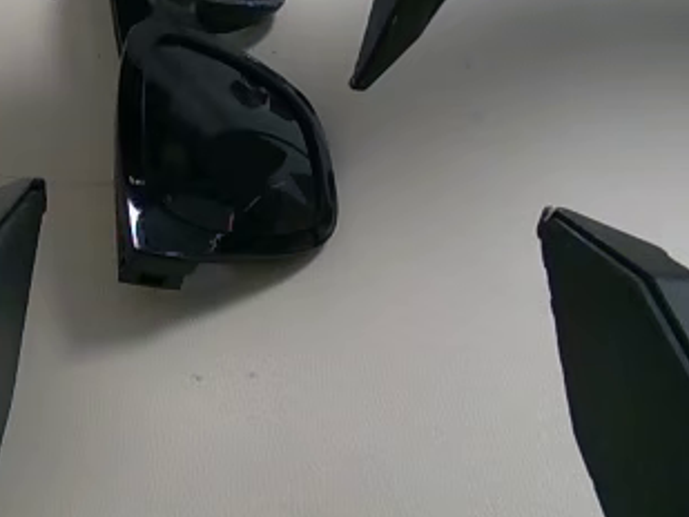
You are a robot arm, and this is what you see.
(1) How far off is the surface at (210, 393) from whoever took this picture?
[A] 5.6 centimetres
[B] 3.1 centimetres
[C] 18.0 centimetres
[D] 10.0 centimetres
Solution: C
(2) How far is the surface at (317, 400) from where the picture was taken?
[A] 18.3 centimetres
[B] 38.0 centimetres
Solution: A
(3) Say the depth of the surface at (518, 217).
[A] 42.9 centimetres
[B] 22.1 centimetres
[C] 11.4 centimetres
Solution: B
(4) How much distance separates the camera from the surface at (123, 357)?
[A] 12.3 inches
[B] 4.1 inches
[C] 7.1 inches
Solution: C
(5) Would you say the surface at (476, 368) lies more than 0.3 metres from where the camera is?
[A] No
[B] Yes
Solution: A
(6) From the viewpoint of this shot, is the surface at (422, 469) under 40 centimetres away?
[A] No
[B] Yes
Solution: B
